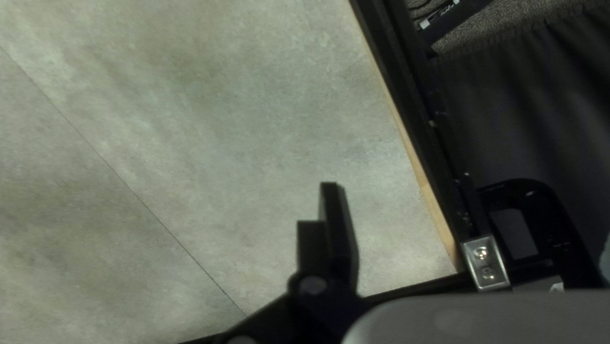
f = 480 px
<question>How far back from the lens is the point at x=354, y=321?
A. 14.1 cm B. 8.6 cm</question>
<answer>B.</answer>
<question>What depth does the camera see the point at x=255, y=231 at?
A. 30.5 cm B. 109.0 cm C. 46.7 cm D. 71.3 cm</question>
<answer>A.</answer>
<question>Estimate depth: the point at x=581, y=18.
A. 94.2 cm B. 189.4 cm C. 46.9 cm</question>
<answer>A.</answer>
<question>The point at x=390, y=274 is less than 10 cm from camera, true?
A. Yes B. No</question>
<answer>B.</answer>
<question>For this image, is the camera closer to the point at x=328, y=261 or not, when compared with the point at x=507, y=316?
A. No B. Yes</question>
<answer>A.</answer>
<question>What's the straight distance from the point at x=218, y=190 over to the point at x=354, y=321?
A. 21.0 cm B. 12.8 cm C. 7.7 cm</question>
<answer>A.</answer>
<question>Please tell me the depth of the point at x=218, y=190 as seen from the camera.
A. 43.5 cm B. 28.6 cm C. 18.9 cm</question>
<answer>B.</answer>
